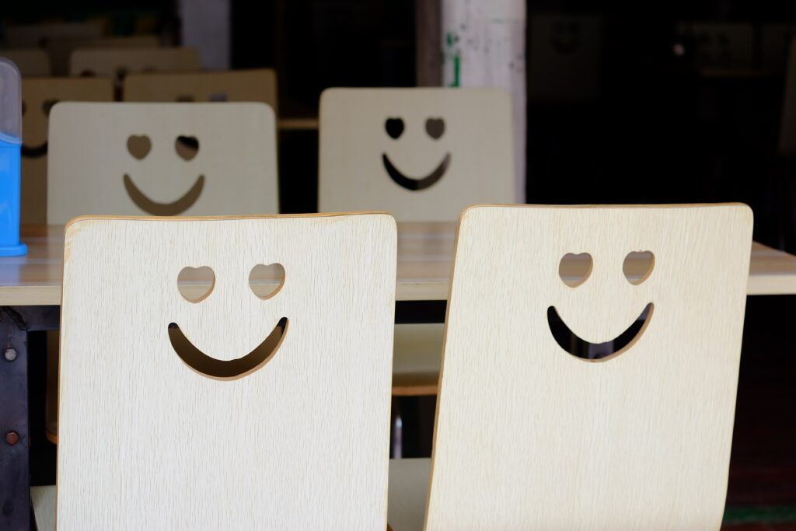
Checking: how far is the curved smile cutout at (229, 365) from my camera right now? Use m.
1.92
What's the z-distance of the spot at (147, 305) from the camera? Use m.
1.47
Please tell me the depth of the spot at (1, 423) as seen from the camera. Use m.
1.65
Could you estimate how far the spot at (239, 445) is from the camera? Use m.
1.52
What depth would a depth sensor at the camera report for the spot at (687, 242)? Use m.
1.53
